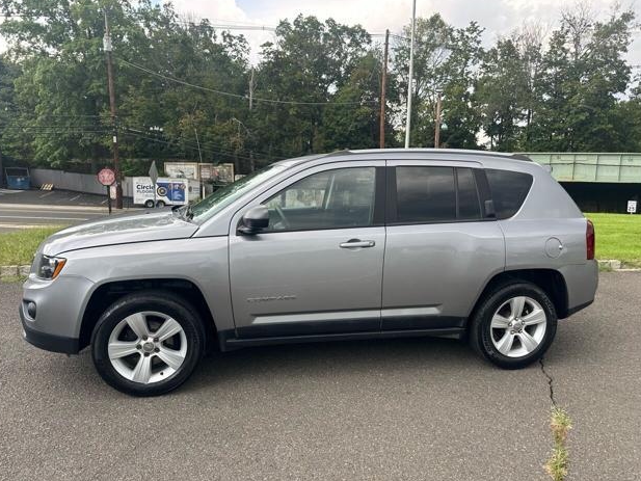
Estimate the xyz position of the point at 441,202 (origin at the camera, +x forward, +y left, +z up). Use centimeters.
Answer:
(371, -98, 31)

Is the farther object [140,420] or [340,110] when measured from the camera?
[340,110]

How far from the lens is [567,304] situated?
3.89 m

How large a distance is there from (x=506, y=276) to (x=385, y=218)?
3.88 ft

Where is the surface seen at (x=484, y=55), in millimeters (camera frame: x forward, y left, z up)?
(56011, -20215, 22779)

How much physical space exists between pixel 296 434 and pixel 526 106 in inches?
2252

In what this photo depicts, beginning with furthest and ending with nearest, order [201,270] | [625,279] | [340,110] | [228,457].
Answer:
[340,110] → [625,279] → [201,270] → [228,457]

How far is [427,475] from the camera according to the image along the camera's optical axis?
250 cm

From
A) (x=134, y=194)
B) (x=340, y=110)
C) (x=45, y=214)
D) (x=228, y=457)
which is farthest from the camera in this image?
(x=340, y=110)

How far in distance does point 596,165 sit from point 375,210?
4272cm

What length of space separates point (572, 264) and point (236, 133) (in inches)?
1797

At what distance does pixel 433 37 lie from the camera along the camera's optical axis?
186ft

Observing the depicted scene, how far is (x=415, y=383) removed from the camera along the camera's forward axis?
356 cm

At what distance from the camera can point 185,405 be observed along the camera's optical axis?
321cm

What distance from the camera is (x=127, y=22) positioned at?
41280 mm

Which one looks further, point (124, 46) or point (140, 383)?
point (124, 46)

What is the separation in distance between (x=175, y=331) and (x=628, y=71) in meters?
61.3

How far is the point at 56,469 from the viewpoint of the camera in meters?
2.51

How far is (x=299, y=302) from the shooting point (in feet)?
11.2

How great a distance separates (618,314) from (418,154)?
11.5ft

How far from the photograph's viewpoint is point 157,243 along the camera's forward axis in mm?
3265

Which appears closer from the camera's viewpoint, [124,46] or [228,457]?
[228,457]

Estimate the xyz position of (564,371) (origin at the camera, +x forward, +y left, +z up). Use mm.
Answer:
(3846, -2068, -1109)
